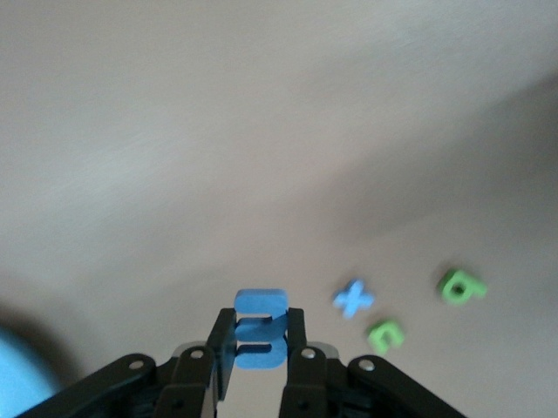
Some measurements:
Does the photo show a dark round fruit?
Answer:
Nope.
Point to a blue foam letter.
Answer:
(261, 301)
